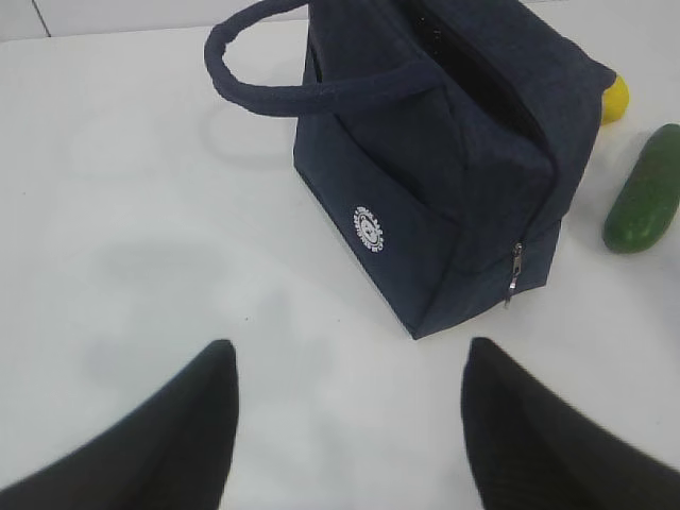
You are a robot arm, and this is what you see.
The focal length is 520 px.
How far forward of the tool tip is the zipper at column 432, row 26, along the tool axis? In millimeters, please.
164 millimeters
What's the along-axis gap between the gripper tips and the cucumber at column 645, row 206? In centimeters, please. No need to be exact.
24 centimeters
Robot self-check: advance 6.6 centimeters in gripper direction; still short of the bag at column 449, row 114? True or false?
true
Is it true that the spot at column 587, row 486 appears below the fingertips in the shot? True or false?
true
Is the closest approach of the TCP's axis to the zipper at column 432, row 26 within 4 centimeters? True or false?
false
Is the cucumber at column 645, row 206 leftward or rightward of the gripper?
right
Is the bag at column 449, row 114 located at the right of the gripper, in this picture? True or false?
true
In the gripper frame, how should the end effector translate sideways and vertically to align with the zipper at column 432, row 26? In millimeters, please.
39 millimeters right, 80 millimeters up
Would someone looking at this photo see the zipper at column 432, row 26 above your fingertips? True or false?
true
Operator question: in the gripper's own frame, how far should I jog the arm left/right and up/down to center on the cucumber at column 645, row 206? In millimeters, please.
201 millimeters right, 31 millimeters down
